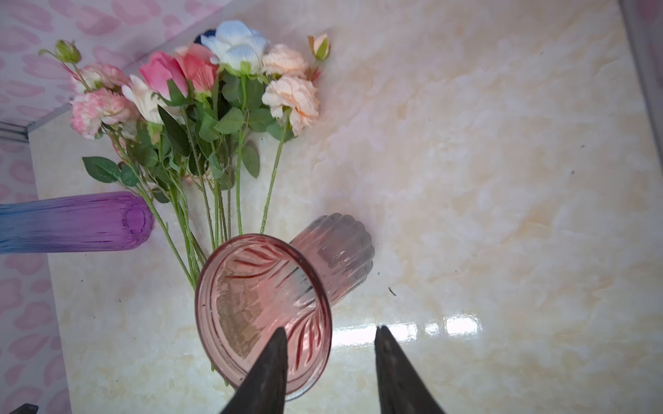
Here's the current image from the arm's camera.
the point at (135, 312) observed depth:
48.2 cm
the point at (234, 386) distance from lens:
15.9 cm
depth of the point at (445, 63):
30.4 cm
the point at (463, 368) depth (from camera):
30.6 cm
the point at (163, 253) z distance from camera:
45.6 cm
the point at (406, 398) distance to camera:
6.0 cm
